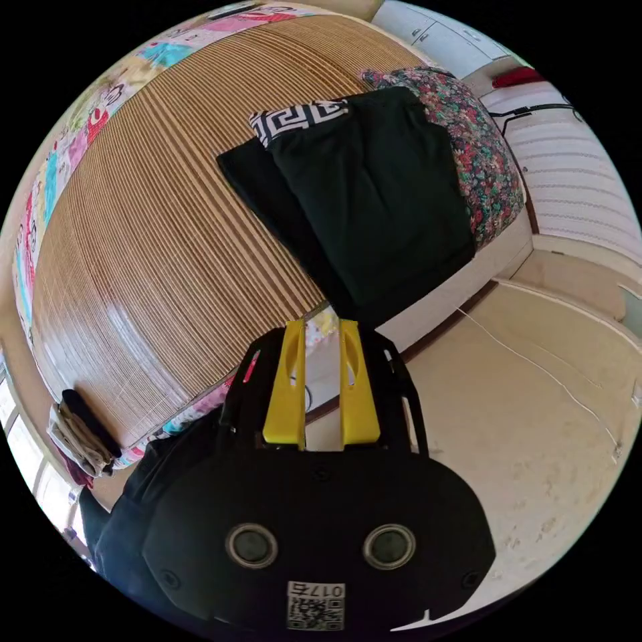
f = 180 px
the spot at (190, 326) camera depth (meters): 0.22
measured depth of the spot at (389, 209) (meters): 0.18
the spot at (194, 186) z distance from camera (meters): 0.17
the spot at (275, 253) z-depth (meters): 0.22
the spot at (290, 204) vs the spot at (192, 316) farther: spot at (192, 316)
